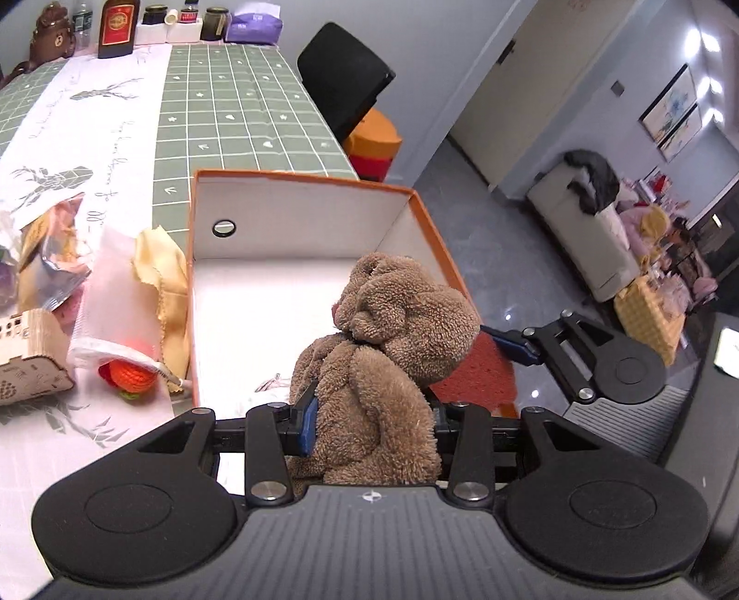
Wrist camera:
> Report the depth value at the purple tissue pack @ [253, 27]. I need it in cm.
65.8
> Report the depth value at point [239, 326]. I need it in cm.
30.5
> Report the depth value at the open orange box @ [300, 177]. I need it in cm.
27.5
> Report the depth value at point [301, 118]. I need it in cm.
54.3
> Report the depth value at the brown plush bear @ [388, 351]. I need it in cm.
12.9
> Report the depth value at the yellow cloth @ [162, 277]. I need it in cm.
24.0
